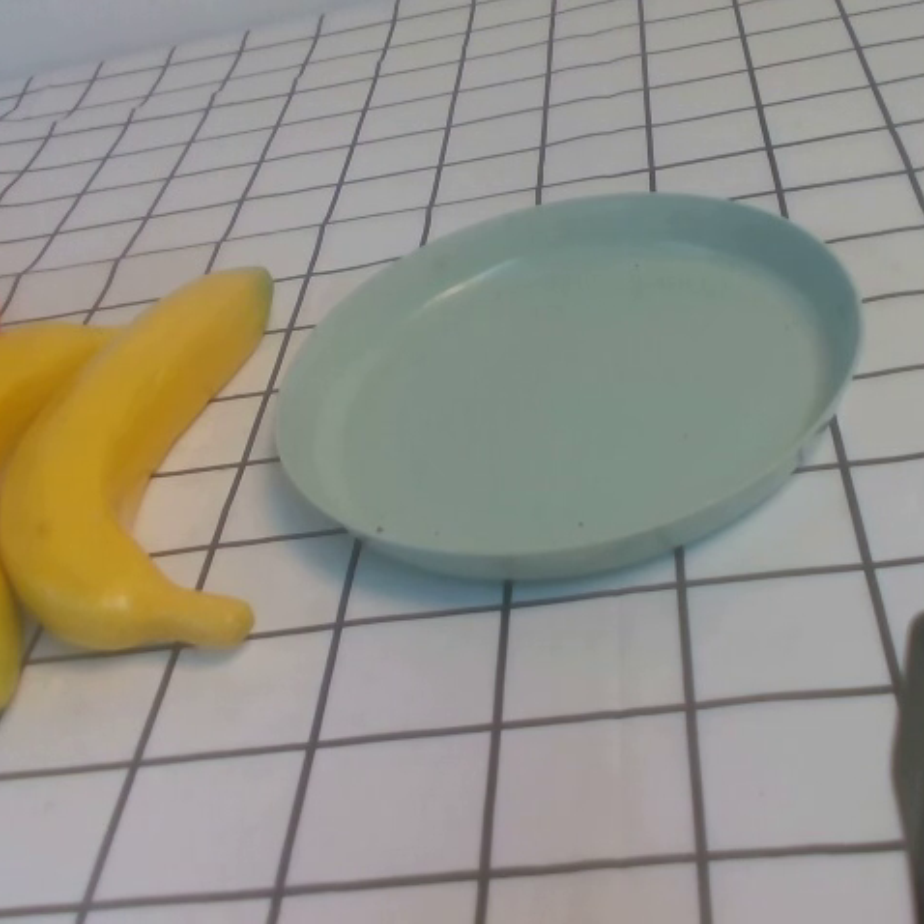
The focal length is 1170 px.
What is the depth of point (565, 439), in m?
0.385
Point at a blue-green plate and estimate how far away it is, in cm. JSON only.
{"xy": [571, 393], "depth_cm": 40.4}
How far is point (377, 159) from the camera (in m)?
0.589
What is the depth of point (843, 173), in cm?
48.4
